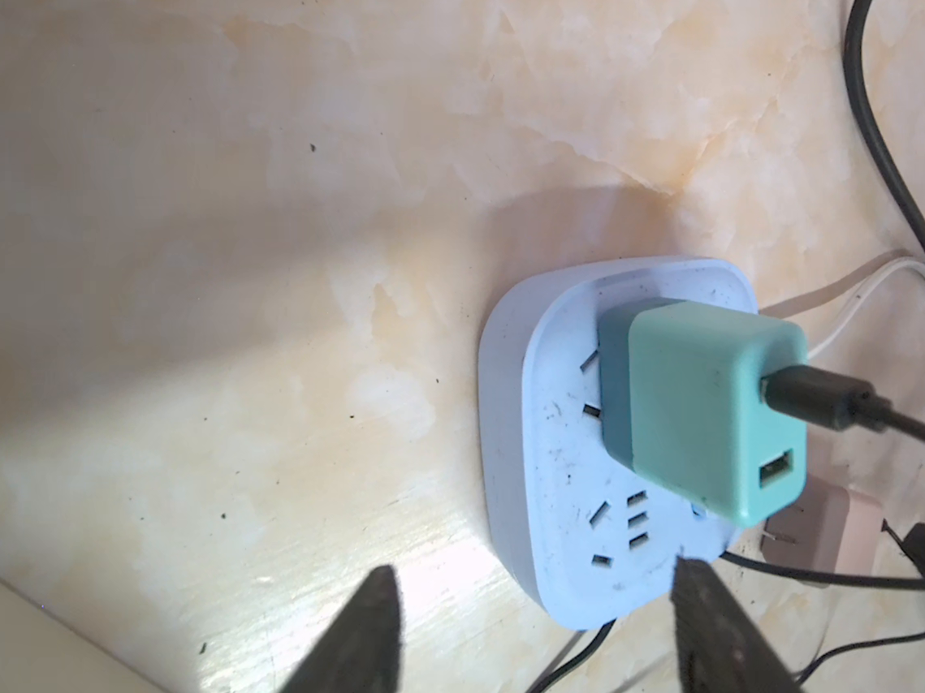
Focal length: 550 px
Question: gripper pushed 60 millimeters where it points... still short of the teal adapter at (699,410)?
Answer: No

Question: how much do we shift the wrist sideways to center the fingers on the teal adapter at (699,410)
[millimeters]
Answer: Something like 38 millimeters right.

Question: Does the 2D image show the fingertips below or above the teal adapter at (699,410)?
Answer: In the 2D image, the fingertips are below the teal adapter at (699,410).

